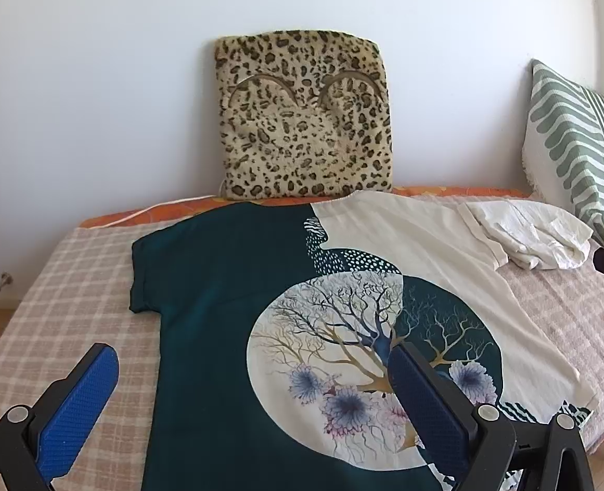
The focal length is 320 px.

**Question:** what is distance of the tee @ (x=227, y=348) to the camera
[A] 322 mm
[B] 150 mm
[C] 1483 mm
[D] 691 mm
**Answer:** [A] 322 mm

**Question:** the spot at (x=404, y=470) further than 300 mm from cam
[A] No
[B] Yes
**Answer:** [A] No

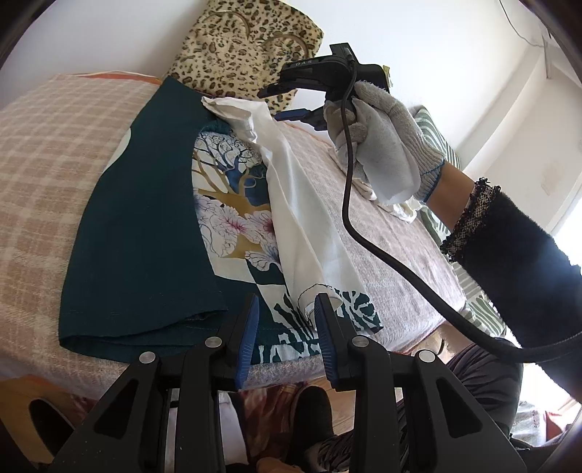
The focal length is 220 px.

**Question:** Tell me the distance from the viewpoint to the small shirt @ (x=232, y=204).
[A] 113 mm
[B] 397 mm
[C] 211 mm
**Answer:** [C] 211 mm

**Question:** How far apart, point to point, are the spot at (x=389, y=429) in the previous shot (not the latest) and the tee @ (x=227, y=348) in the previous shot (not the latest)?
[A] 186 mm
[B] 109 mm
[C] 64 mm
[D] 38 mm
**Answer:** [A] 186 mm

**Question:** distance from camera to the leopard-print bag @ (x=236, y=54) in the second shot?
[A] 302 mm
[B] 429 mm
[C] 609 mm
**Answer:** [B] 429 mm

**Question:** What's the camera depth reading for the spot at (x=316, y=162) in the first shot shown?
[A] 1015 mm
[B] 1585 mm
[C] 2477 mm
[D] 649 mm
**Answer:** [D] 649 mm

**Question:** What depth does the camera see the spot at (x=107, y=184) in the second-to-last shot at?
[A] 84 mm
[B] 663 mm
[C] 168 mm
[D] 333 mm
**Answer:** [B] 663 mm

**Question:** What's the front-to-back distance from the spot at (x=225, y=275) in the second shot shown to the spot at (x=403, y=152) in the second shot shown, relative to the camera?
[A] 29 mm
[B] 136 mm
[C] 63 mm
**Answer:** [A] 29 mm

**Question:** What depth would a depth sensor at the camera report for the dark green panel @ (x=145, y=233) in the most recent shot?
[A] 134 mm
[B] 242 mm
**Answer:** [A] 134 mm

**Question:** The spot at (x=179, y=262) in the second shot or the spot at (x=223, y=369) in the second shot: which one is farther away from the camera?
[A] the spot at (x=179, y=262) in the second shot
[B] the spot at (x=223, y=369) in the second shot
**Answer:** [A] the spot at (x=179, y=262) in the second shot

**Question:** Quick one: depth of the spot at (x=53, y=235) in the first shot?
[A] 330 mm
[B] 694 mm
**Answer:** [B] 694 mm

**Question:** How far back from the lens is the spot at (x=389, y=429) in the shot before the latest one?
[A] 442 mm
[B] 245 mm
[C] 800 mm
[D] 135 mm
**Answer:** [B] 245 mm

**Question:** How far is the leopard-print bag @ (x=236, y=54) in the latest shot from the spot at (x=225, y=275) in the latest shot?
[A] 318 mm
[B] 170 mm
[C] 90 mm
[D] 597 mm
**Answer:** [D] 597 mm

